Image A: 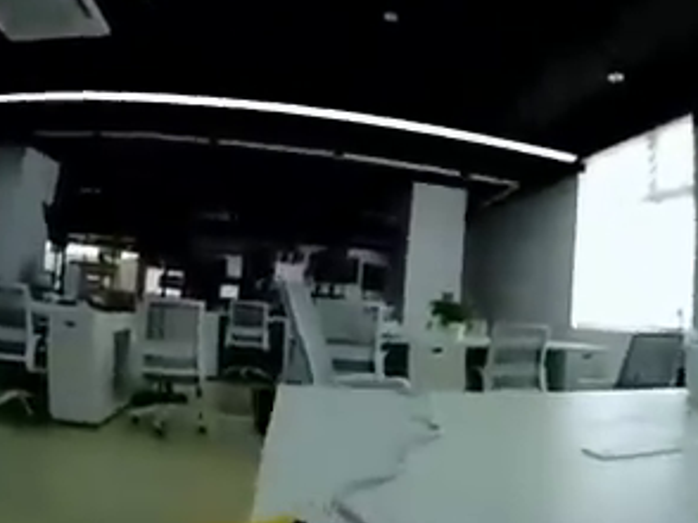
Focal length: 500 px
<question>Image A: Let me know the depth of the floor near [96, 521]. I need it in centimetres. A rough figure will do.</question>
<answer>169cm.</answer>
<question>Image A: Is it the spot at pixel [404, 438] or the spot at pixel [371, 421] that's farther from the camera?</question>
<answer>The spot at pixel [371, 421].</answer>
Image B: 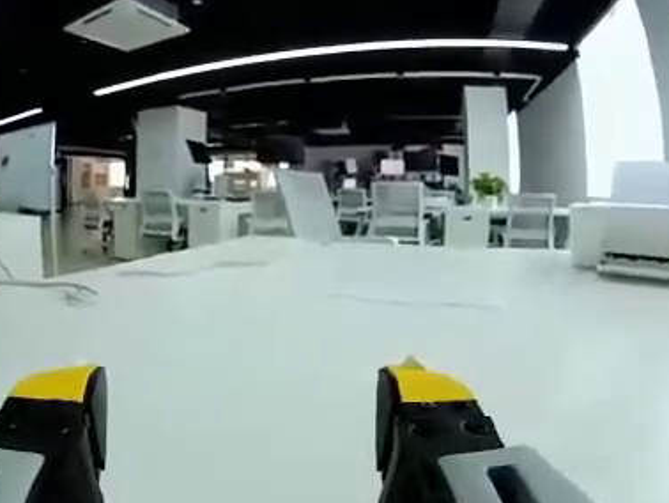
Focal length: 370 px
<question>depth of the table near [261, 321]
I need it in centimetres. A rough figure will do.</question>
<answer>46cm.</answer>
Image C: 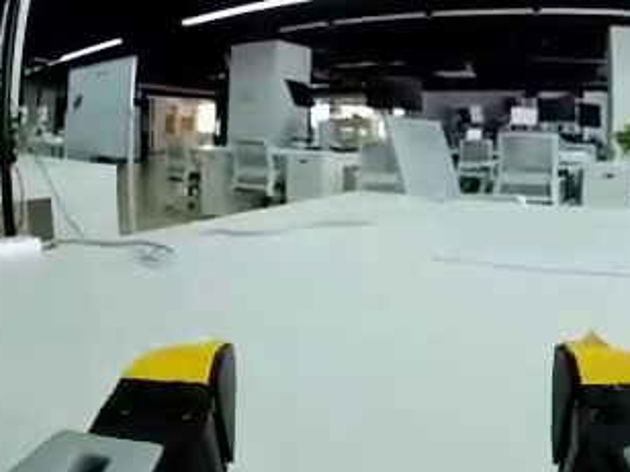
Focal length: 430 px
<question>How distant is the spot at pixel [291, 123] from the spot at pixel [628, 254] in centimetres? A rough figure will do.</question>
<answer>505cm.</answer>
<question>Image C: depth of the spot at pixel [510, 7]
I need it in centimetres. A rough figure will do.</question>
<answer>413cm.</answer>
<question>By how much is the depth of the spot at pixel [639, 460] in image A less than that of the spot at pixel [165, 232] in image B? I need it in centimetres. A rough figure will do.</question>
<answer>316cm.</answer>
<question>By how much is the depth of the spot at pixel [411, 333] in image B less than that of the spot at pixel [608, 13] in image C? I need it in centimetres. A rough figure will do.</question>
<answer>324cm.</answer>
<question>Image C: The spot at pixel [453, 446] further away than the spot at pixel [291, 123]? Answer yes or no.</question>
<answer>No.</answer>
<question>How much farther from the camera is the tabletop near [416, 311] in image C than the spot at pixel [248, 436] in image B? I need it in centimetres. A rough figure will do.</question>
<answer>18cm.</answer>
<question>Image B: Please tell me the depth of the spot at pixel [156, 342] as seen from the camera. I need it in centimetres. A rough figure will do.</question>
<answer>36cm.</answer>
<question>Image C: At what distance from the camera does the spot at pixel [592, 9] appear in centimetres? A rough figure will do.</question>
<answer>375cm.</answer>
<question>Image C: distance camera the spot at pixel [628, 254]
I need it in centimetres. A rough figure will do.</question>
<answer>53cm.</answer>
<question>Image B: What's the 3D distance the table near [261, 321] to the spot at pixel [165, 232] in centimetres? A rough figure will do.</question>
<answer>370cm.</answer>
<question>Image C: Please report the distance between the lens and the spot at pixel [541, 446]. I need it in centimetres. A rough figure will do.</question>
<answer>20cm.</answer>
